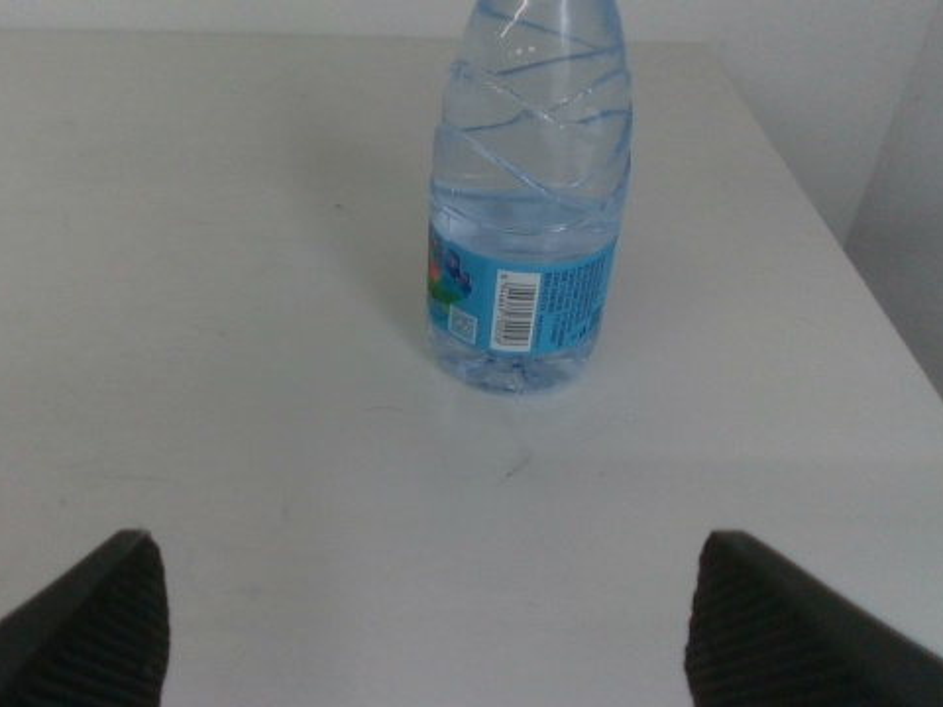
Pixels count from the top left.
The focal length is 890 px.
What horizontal-and-vertical displacement aligns the gripper with the bottle? Answer in a sentence.
Answer: Go 3.4 centimetres right and 4.1 centimetres up.
How far ahead along the tool axis is the bottle from the TCP? Answer in a sentence.
Answer: That'd be 15.9 centimetres.
